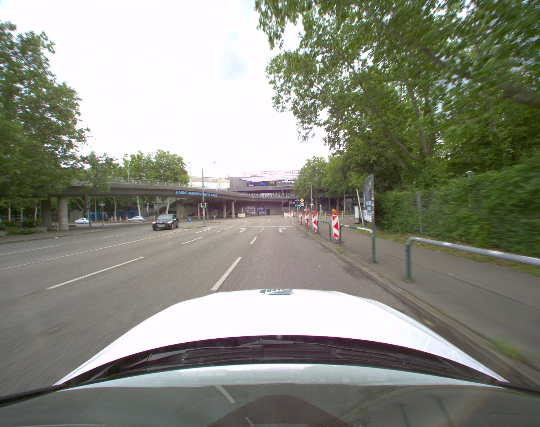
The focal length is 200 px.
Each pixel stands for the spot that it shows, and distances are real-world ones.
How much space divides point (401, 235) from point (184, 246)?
10.4 m

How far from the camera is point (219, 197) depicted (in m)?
51.3

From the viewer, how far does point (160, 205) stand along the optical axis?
73202mm

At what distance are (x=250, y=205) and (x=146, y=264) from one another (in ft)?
211

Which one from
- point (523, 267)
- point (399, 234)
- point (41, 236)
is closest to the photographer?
point (523, 267)

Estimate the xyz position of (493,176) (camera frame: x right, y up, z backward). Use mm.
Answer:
(6337, 1024, -5816)

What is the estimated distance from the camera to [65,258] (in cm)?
729

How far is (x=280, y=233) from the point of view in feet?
48.0

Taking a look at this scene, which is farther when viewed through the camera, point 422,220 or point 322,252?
point 422,220

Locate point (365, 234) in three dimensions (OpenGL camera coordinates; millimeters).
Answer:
(5237, -1262, -11526)

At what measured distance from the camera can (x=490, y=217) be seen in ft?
19.0

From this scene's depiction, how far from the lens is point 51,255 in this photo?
7.99 metres

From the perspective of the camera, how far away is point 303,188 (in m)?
64.8

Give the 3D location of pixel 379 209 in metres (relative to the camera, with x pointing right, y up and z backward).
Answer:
(6.54, 0.19, -12.50)

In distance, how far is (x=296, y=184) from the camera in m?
68.6

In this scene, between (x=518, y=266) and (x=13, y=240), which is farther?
(x=13, y=240)

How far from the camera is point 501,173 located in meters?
5.75

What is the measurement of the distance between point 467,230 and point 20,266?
14.1 metres

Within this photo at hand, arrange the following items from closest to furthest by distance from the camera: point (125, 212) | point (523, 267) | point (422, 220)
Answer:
point (523, 267) → point (422, 220) → point (125, 212)

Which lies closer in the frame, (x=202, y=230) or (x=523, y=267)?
(x=523, y=267)

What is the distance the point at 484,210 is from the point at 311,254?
17.0 feet

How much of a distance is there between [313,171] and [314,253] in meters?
64.7

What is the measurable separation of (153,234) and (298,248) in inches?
497
